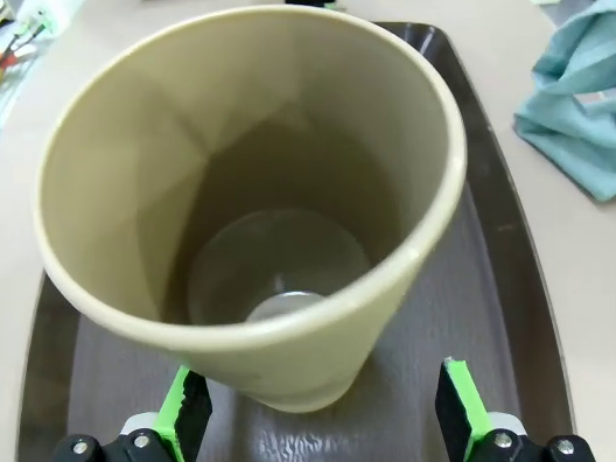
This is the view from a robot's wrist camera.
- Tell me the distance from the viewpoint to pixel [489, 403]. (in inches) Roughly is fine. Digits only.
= 8
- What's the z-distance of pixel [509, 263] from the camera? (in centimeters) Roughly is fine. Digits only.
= 22
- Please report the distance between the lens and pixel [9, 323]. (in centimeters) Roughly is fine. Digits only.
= 24
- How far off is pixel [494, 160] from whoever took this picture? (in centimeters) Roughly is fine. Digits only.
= 24
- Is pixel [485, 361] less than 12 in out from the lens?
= Yes.
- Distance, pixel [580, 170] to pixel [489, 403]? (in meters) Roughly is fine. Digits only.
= 0.18
